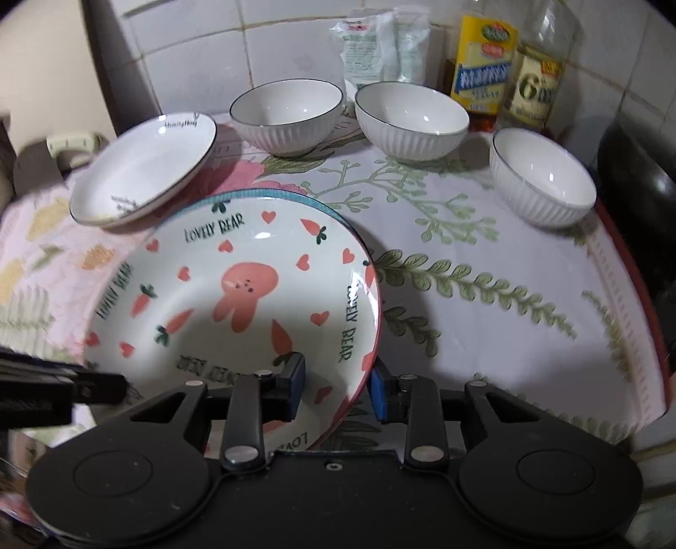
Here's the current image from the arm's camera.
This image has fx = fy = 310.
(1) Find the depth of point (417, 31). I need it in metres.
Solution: 0.266 m
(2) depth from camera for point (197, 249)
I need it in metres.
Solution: 0.208 m
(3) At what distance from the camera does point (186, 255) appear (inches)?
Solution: 8.1 in
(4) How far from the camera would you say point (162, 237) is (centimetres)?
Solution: 20.0 cm
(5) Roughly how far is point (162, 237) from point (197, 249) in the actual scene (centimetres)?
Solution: 2.9 cm
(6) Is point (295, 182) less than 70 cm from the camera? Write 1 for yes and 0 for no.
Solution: 1
